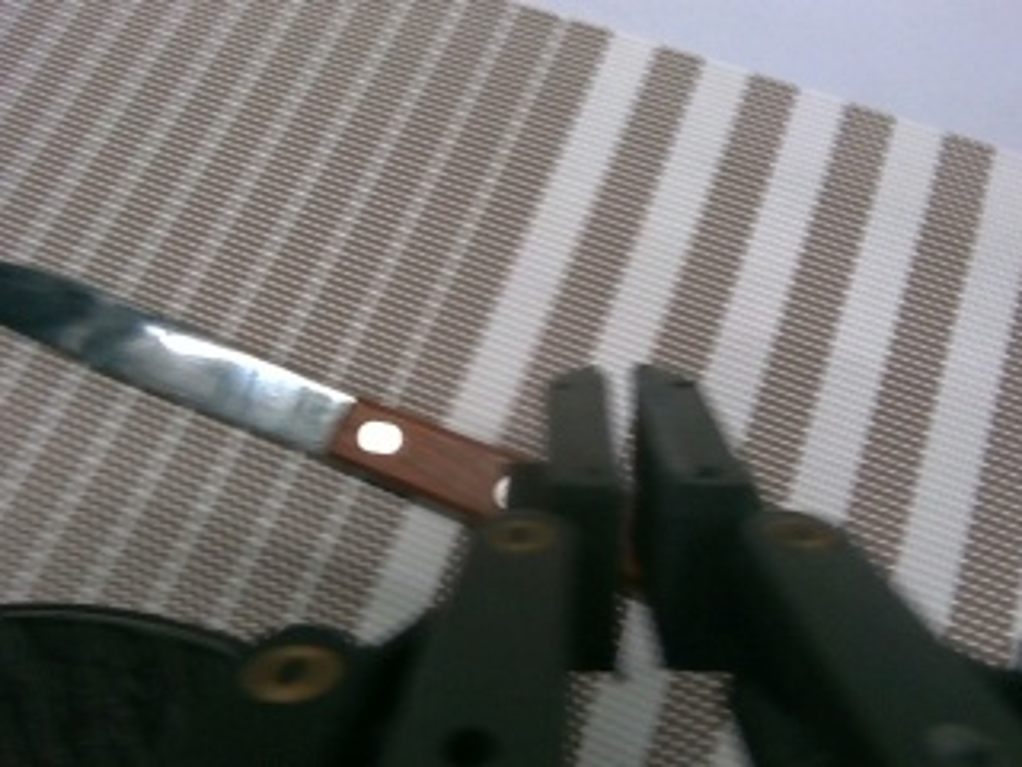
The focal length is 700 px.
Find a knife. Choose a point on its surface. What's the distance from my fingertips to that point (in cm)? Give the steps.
Where the fingertips would meet: pixel (606, 423), depth ≈ 11.2 cm
Knife: pixel (435, 468), depth ≈ 12.6 cm
Ahead = object depth - fingertip depth = 12.6 - 11.2 = 1.4 cm
Right of the fingertips ≈ -3.0 cm
Down from the fingertips ≈ 0.9 cm
Straight-line distance = √(ahead² + right² + down²) = √(1.4² + (-3.0)² + 0.9²) = 3.4 cm
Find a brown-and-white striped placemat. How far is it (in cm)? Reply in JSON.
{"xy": [461, 199], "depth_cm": 15.2}
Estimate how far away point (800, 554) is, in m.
0.07
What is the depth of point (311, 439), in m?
0.14
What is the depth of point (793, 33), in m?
0.16
